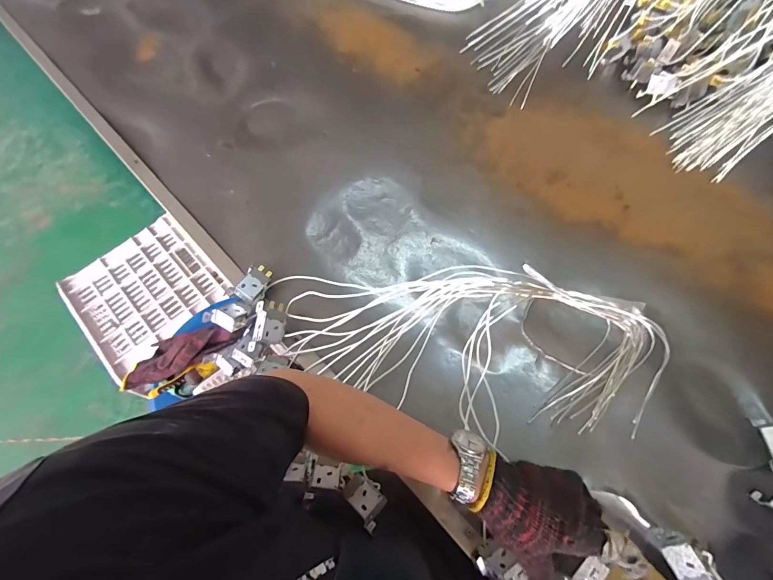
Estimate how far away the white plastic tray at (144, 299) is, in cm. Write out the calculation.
Edges: (85, 337), (199, 246)
Actual size ~ 34.0 cm
Size in pixels = sqrt((199 - 85)**2 + (337 - 246)**2) = 146 px
Focal length ~ 380 px
Depth = focal length * actual size / size in pixels = 380 * 34.0 / 146 = 88.5 cm
